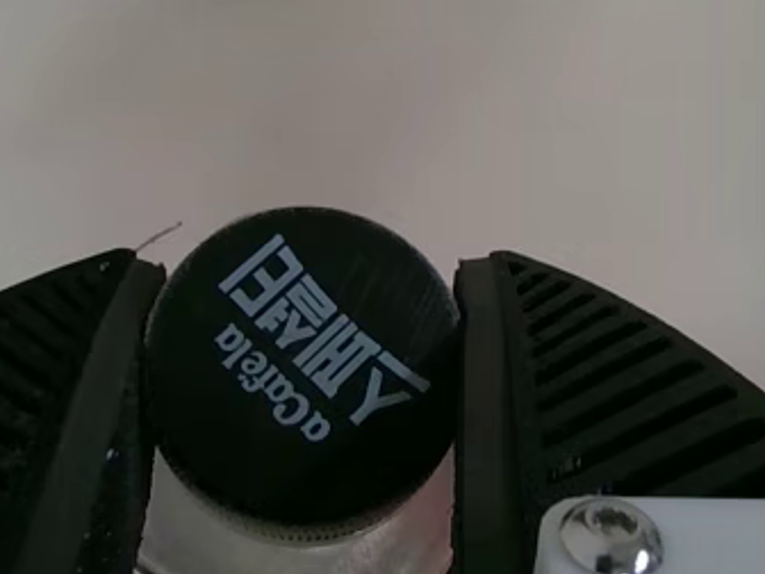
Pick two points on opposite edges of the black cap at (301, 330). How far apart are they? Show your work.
Real size ≈ 3.9 cm
Edges: (301, 208), (301, 527)
Size in the image = 527 - 208 = 319 px
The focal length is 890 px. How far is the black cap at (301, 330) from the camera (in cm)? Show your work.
Distance from the camera = focal length * real size / size in the image = 890 * 3.9 / 319 = 10.9 cm
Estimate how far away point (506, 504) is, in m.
0.081
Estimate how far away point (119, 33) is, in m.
0.371
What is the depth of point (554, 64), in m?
0.399
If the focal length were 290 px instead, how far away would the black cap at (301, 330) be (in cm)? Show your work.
Distance from the camera = focal length * real size / size in the image = 290 * 3.9 / 319 = 3.5 cm
